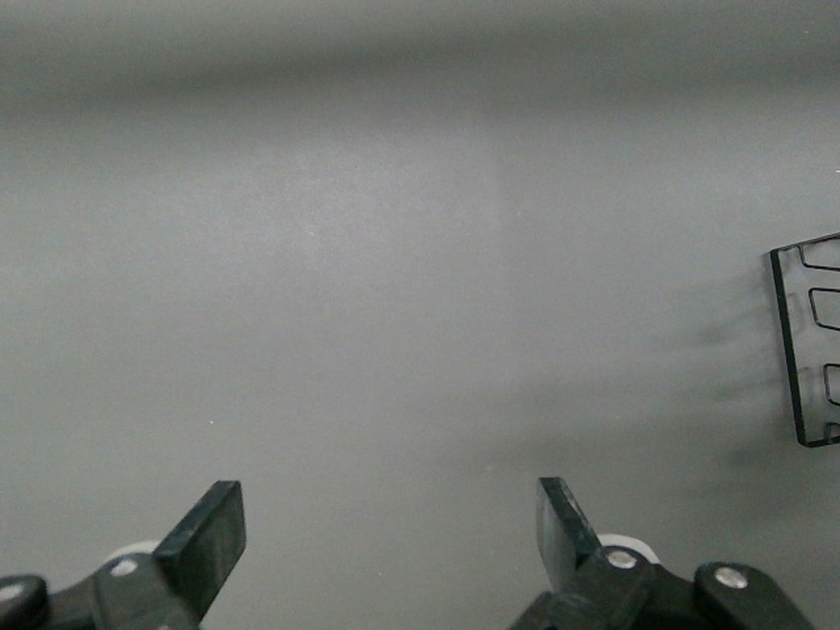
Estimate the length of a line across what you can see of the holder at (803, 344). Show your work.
Real span ≈ 22.7 cm
Edges: (801, 242), (801, 444)
Span in pixels = 444 - 242 = 202 px
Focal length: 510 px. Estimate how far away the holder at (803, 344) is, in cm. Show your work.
Depth = focal length × real span / span in pixels = 510 × 22.7 / 202 = 57.3 cm
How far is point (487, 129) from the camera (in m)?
0.555
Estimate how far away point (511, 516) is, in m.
0.590
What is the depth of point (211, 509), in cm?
13.2
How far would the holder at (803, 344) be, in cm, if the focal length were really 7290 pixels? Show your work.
Depth = focal length × real span / span in pixels = 7290 × 22.7 / 202 = 819.2 cm
